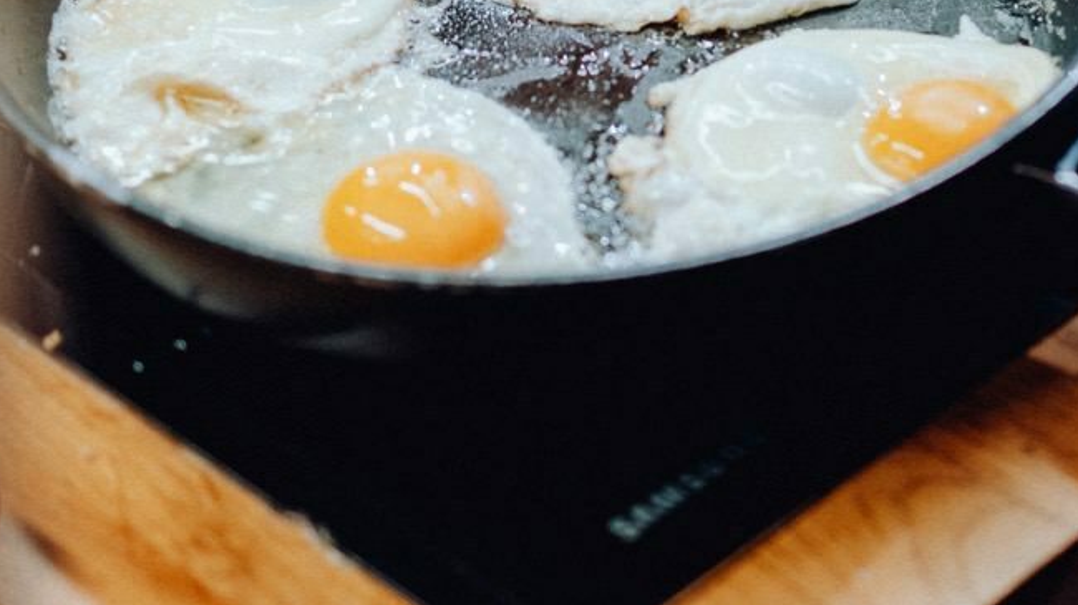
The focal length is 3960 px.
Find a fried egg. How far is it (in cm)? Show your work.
Position in the image: (395, 186)
Edges: (153, 183), (576, 188)
Size in the image = sqrt((576 - 153)^2 + (188 - 183)^2) = 423 px
Physical size: about 9.4 cm
Depth = focal length * physical size / size in the image = 3960 * 9.4 / 423 = 88.0 cm
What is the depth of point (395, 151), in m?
0.885
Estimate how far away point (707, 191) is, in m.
0.884
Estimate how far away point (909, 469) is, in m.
0.853
